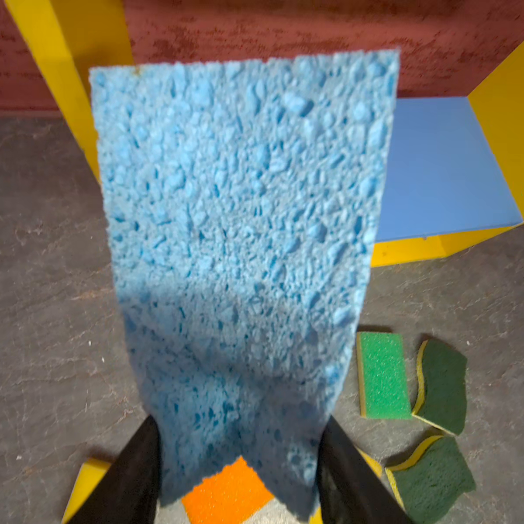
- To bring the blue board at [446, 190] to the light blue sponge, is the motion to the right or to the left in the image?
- Left
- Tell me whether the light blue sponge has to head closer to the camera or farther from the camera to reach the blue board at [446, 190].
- Farther
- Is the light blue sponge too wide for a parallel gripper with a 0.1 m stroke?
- No
